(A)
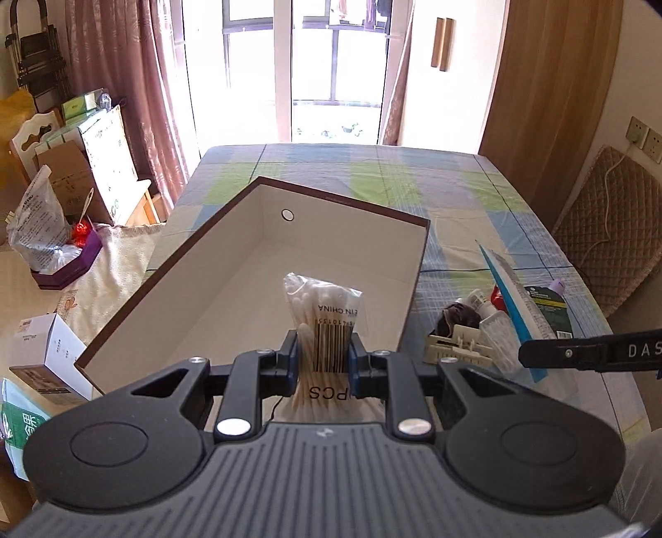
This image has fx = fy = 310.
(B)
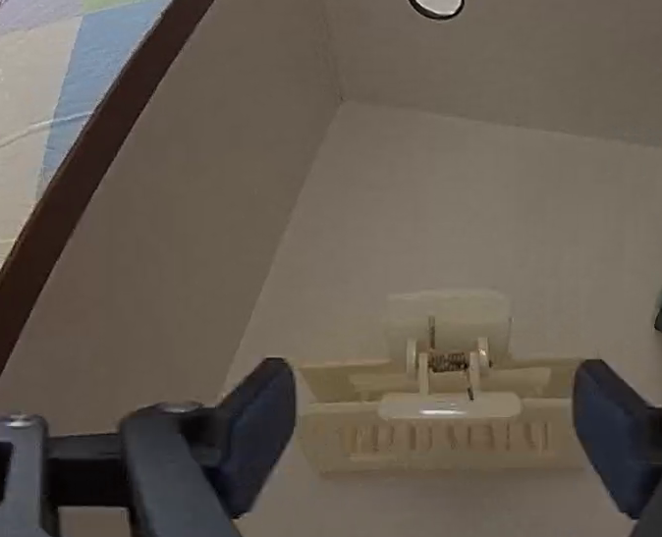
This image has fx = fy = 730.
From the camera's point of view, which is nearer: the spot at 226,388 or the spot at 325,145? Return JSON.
{"result": "spot at 226,388"}
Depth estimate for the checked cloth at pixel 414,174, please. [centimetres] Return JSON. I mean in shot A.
{"result_cm": 69.4}
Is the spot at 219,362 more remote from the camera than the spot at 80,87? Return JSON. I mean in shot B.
{"result": false}
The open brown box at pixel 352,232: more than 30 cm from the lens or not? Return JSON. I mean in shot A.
{"result": true}
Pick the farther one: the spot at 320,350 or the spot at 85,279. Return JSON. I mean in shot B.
{"result": "spot at 320,350"}
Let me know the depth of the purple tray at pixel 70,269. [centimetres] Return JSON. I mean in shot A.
{"result_cm": 74.7}
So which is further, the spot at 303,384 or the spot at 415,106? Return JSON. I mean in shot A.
{"result": "spot at 415,106"}
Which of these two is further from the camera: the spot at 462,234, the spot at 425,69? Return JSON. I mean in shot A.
{"result": "spot at 425,69"}
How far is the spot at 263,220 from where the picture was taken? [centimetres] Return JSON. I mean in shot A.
{"result_cm": 47.8}
